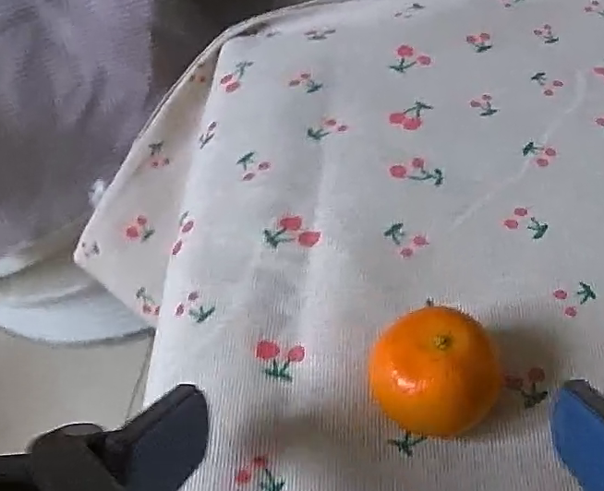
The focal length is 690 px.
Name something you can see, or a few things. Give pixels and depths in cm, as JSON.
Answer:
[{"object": "lone tangerine", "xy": [435, 371], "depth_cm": 15.9}]

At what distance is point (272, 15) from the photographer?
0.306 metres

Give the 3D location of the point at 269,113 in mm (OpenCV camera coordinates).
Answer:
(-13, -50, 258)

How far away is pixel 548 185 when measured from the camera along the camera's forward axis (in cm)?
22.1

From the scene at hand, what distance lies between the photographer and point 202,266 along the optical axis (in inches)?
8.54

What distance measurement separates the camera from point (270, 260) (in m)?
0.213

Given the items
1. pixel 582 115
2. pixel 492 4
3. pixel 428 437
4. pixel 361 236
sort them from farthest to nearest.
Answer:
pixel 492 4 → pixel 582 115 → pixel 361 236 → pixel 428 437

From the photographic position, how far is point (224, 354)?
7.63 inches

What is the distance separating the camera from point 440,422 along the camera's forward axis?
0.161 meters

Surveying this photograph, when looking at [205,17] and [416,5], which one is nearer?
[416,5]

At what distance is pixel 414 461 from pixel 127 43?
340mm

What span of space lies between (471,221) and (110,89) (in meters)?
0.307

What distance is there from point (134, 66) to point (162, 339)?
0.905ft

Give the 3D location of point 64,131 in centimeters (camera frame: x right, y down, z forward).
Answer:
(-16.5, -7.7, 45.3)

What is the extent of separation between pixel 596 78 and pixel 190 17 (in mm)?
274

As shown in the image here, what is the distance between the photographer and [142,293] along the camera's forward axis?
1.197 ft

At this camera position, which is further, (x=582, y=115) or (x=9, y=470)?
(x=582, y=115)

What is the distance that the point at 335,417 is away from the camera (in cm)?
17.7
